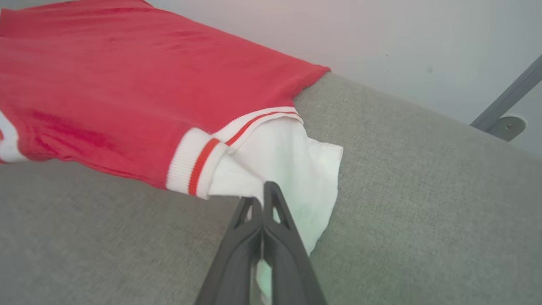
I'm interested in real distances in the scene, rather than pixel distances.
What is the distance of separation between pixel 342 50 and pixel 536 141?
362 mm

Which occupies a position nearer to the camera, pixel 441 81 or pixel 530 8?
pixel 530 8

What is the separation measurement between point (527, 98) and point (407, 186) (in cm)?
32.3

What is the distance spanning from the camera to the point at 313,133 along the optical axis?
9.77 inches

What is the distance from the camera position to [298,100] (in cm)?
27.0

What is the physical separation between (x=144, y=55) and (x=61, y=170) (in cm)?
13.4

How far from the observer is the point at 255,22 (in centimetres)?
40.0

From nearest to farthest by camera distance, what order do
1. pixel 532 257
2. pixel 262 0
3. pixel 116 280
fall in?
1. pixel 116 280
2. pixel 532 257
3. pixel 262 0

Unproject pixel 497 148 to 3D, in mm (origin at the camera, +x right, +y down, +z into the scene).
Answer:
(235, -4, 275)

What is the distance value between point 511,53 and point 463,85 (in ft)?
0.210

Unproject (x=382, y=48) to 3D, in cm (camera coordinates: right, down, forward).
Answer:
(15.5, -14.6, 36.3)

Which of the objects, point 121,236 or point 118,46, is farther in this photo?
point 118,46

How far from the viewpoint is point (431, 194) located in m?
0.230

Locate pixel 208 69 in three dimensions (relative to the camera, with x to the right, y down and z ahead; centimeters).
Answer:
(-6.3, -8.3, 25.5)

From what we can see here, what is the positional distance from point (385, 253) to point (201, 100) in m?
0.193

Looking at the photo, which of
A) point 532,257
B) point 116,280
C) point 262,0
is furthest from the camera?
point 262,0

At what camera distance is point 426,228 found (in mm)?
211

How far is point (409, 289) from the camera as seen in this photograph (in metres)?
0.184

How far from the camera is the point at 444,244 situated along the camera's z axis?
0.678ft

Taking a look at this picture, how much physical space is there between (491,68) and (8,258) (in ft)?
1.728

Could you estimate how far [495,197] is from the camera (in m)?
0.241

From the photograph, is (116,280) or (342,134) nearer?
(116,280)

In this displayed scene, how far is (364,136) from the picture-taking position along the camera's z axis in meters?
0.256
